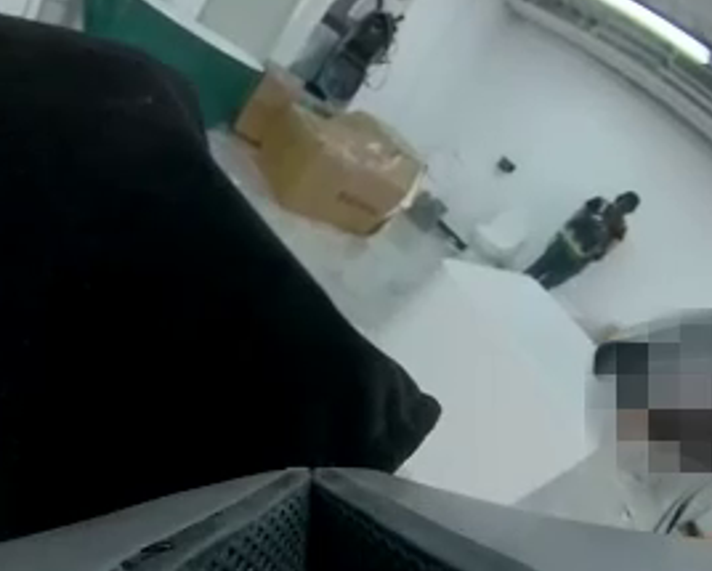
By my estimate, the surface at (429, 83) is 4.22 metres from the camera.
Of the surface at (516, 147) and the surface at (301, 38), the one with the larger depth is the surface at (516, 147).
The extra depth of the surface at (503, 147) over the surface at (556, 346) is 2.66 metres.
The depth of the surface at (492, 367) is 1.25 metres.
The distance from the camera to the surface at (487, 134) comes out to 4.28 metres.
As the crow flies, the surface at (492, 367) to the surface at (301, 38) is 3.05 metres.
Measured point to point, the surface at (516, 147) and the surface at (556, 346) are 3.24 metres apart.
